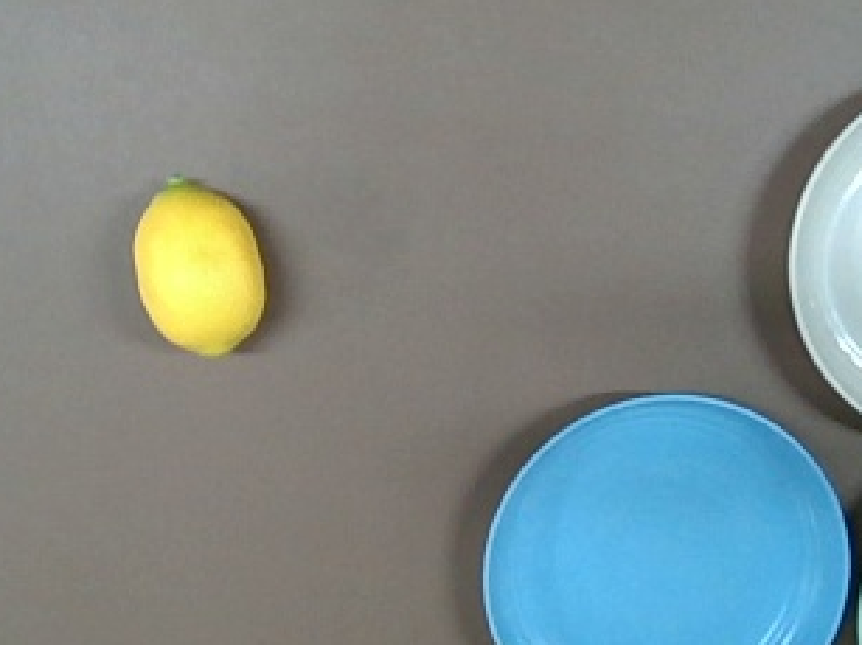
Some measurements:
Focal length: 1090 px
1. If the lemon at column 200, row 270 were slid straight up to the top edge of the photo, would it still be in the left half?
yes
2. To hold on to the lemon at column 200, row 270 for as long as possible while panning, which way should the camera go, right or left?
left
